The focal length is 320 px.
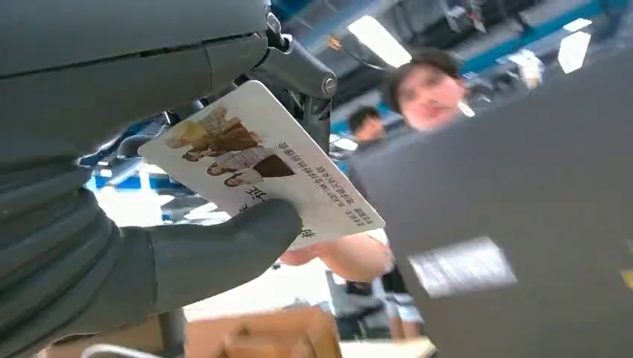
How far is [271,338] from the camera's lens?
246 millimetres
